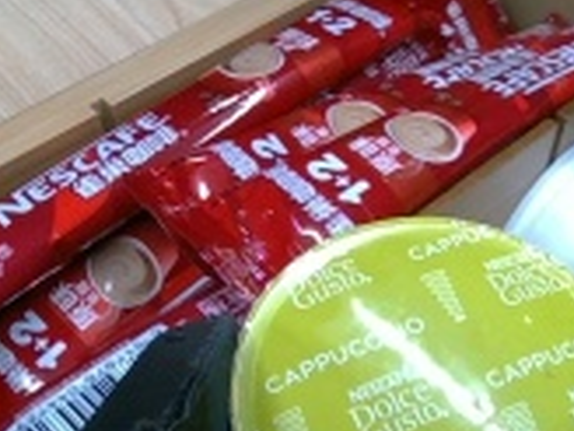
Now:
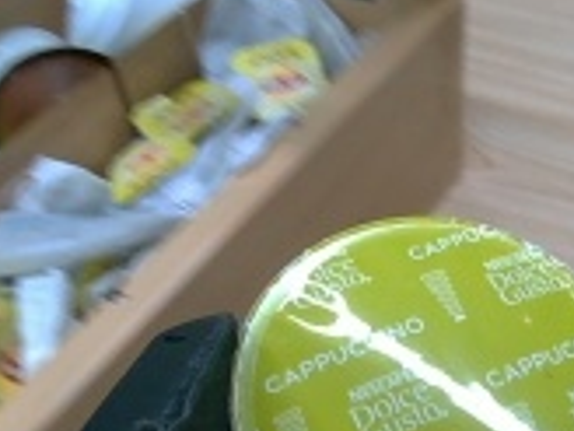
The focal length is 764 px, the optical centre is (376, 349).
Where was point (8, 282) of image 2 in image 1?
out of view
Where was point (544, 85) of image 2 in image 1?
out of view
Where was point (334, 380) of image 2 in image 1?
moved
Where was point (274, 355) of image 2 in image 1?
moved
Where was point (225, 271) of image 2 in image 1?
out of view
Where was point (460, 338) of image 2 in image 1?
moved
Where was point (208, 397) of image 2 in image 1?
on the gripper
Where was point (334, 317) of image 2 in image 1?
moved
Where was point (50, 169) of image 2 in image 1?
out of view
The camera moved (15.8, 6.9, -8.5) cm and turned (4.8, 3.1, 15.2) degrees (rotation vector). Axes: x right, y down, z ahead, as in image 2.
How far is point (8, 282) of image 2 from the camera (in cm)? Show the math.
In image 1: out of view, so can't triangulate
Estimated depth: about 18.3 cm
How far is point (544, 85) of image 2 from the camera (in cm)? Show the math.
In image 1: out of view, so can't triangulate
Estimated depth: about 32.8 cm
